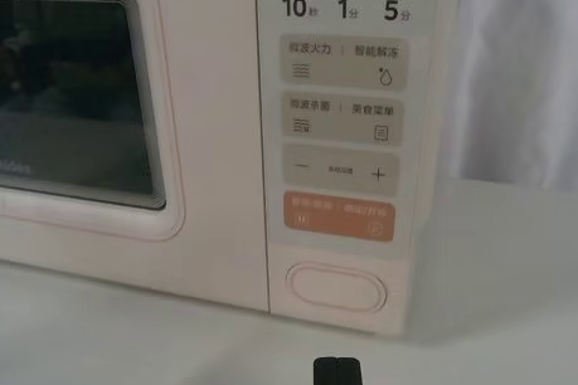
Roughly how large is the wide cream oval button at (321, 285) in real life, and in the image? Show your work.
True size ~ 5.7 cm
Opposite edges: (286, 279), (385, 296)
Apparent size = sqrt((385 - 286)**2 + (296 - 279)**2) = 100 px
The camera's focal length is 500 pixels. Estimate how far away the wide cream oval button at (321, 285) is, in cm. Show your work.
Depth = focal length * true size / apparent size = 500 * 5.7 / 100 = 28.5 cm
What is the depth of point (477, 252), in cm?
38.8
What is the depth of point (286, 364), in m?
0.28
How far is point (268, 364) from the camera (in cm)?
28.5
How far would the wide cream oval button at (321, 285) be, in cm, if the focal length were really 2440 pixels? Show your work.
Depth = focal length * true size / apparent size = 2440 * 5.7 / 100 = 139.1 cm
